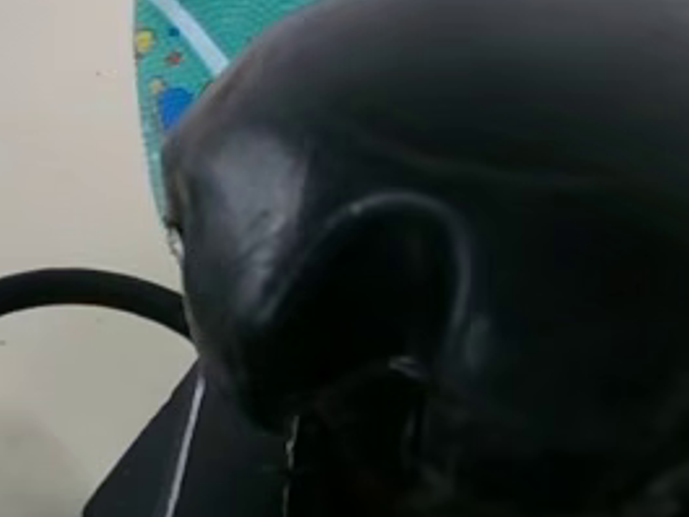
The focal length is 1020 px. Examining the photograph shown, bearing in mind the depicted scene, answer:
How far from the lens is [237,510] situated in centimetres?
6.4

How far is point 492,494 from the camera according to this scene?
0.06 m

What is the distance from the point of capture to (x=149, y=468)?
0.223 feet

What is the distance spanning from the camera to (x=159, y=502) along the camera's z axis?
2.58 inches

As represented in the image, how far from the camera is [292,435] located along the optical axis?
0.07 metres
